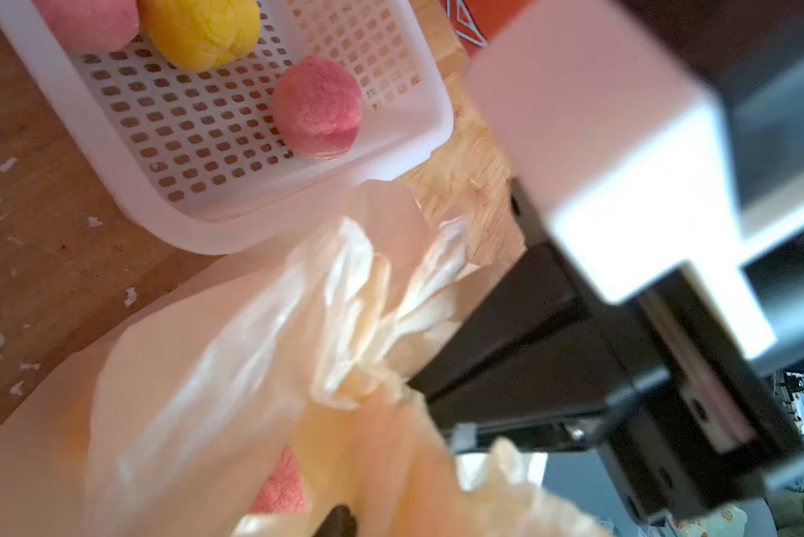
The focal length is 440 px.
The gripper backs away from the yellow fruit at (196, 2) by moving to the right.
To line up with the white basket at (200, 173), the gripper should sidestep left.
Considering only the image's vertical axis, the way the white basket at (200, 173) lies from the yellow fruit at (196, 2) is down.
